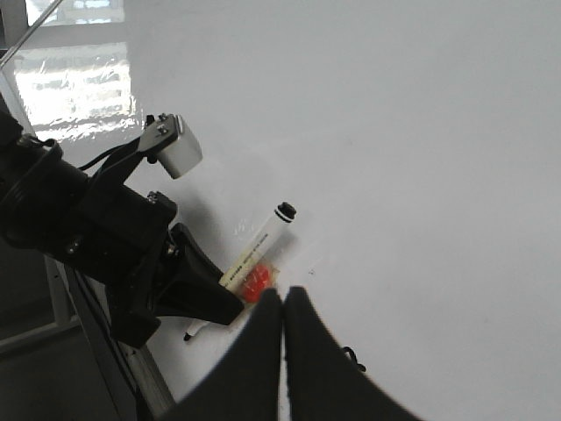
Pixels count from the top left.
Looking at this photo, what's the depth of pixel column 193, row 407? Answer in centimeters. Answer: I'd estimate 6.4 centimeters.
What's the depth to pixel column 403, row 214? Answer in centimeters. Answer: I'd say 30.7 centimeters.
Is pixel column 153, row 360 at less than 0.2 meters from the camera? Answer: no
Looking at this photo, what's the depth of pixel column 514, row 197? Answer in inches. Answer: Roughly 10.8 inches.
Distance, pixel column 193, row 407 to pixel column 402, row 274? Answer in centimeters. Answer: I get 24.6 centimeters.
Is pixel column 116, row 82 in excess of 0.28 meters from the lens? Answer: yes
